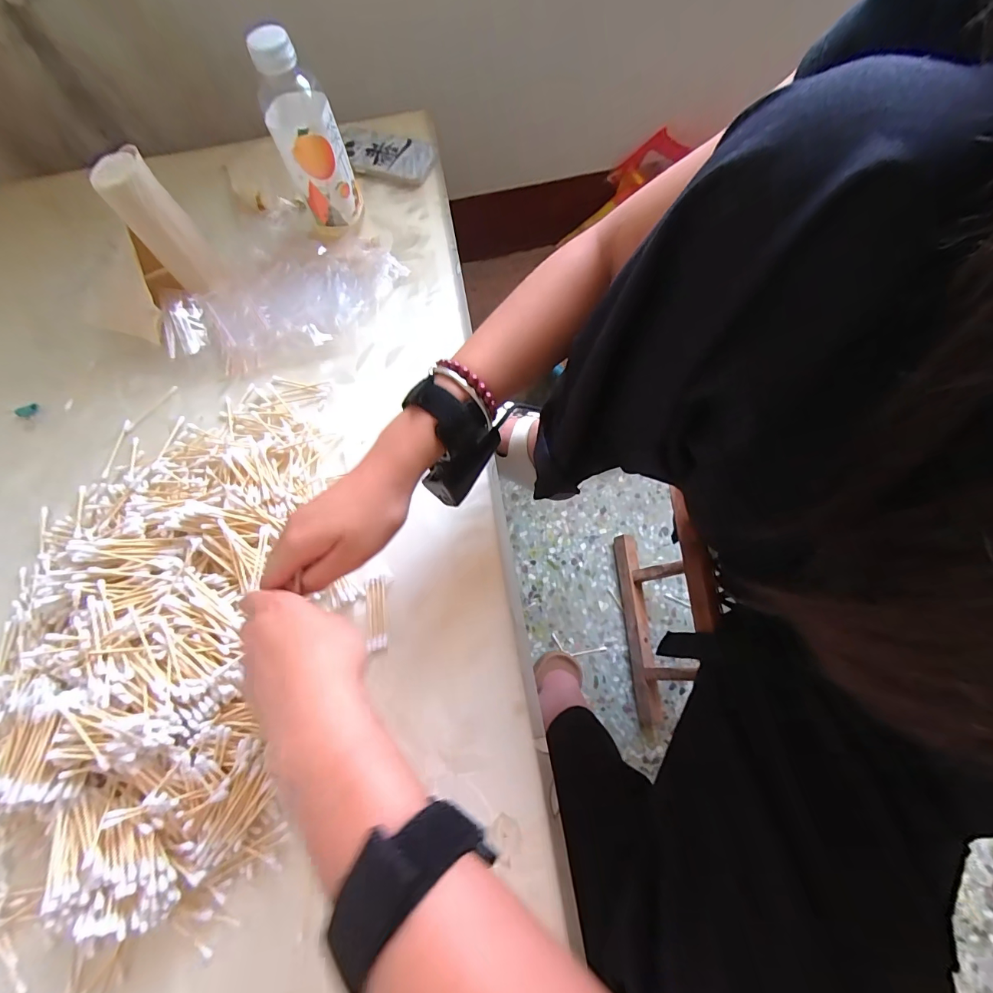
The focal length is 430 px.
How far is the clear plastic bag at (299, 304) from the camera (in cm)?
48.9
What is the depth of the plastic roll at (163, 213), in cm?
44.1
